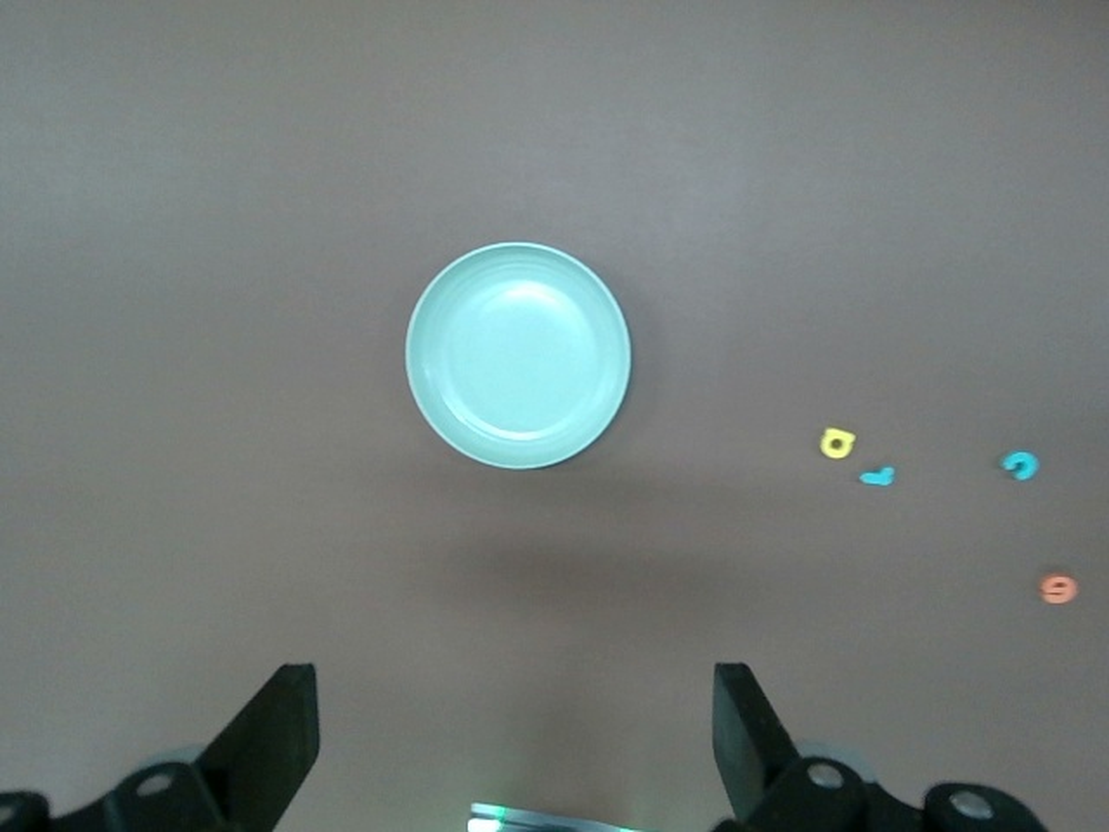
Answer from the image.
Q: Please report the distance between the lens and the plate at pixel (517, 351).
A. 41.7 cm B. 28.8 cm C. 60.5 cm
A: C
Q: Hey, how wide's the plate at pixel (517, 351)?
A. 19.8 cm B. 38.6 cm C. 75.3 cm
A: A
